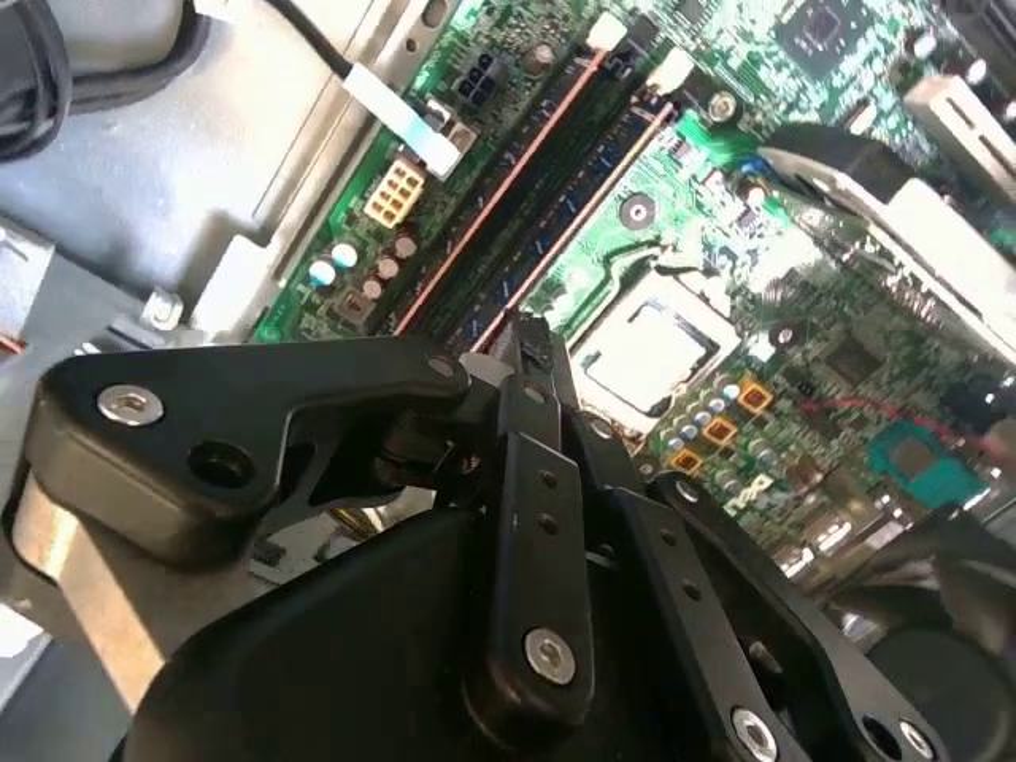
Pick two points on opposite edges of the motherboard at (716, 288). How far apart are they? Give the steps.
Physical span: about 20.6 cm
Edge pixels: (281, 288), (1005, 288)
Apparent span = 1005 - 281 = 724 px
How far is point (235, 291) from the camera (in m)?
0.218
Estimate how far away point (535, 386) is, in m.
0.129
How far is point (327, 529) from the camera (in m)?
0.279
